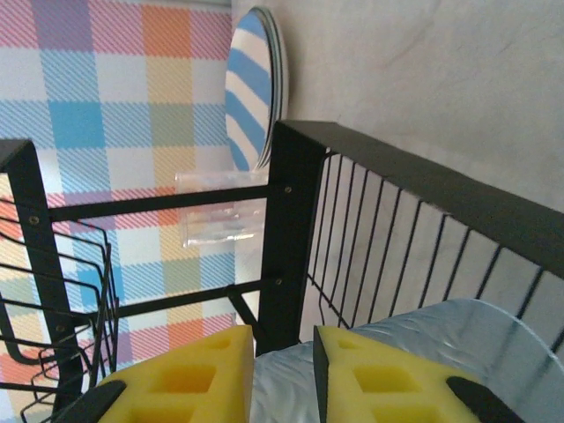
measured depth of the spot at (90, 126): 66.6 centimeters.
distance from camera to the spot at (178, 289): 83.3 centimeters.
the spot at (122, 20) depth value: 63.3 centimeters.
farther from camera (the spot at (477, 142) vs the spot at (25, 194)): The spot at (25, 194).
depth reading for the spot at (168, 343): 86.7 centimeters.
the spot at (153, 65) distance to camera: 67.3 centimeters.
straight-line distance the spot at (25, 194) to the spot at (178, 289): 65.2 centimeters.
